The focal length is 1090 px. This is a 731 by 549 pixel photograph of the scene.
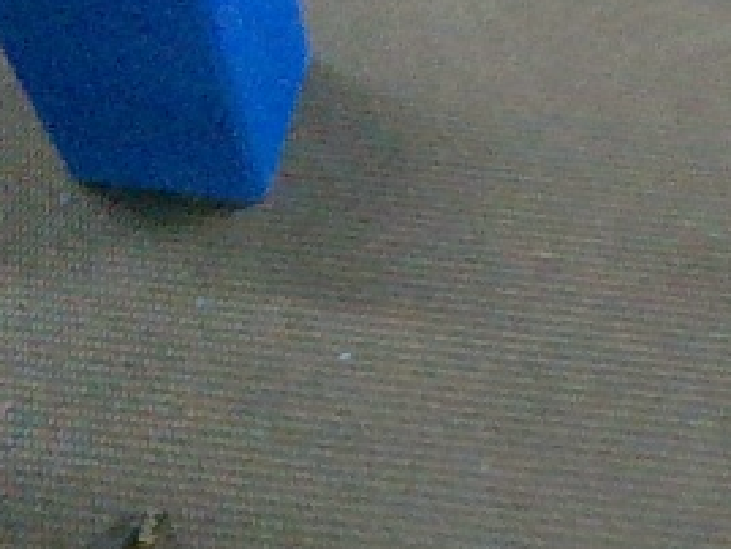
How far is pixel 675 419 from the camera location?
0.22 metres

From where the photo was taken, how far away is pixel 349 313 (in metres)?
0.23

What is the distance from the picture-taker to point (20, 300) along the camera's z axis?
243 millimetres

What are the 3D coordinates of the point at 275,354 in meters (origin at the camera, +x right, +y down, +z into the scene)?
(-0.018, 0.017, 0.232)

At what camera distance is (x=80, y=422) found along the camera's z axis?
22.7cm

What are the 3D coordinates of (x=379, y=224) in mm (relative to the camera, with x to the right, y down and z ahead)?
(4, -11, 247)

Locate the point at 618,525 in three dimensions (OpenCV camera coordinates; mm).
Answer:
(49, 49, 207)

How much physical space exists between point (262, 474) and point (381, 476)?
0.02 metres

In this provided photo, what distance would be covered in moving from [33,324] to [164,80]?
0.06m

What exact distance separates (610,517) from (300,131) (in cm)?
11.5

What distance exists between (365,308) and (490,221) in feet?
0.12

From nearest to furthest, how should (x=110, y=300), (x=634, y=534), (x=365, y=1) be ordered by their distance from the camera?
(x=634, y=534) < (x=110, y=300) < (x=365, y=1)

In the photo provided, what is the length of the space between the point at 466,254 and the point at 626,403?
0.161ft

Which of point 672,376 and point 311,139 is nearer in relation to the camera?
point 672,376

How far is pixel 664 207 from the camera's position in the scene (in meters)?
0.24

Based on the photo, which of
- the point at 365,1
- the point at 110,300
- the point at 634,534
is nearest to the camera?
the point at 634,534

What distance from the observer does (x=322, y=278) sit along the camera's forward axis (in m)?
0.24

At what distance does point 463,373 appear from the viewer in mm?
227

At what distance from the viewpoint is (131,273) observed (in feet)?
0.80

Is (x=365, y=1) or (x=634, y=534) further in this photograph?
(x=365, y=1)

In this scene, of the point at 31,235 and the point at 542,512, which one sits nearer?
the point at 542,512

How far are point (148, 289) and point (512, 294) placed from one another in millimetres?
78

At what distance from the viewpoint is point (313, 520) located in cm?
21.3
